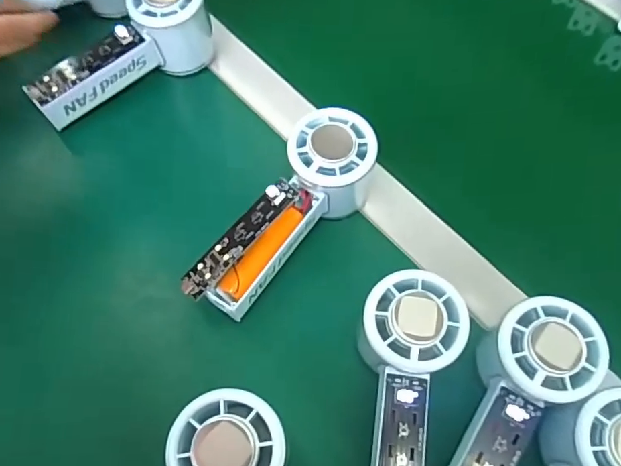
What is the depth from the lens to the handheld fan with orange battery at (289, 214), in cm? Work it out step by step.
Edges: (365, 119), (220, 311)
True size across the view: about 15.8 cm
Apparent size = sqrt((365 - 220)^2 + (311 - 119)^2) = 241 px
Focal length: about 500 px
Distance = focal length * true size / apparent size = 500 * 15.8 / 241 = 32.8 cm
